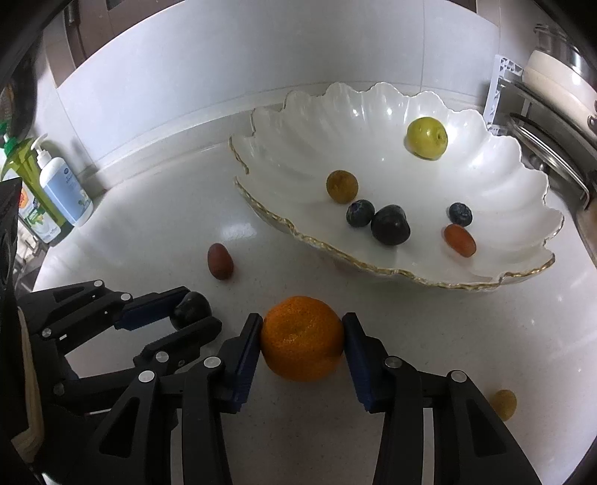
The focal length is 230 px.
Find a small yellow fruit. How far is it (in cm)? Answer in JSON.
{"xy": [340, 184], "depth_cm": 17.2}
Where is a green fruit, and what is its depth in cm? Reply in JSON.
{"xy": [425, 133], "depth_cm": 19.2}
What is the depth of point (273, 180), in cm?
16.2
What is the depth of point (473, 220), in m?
0.163
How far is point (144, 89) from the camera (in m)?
0.207
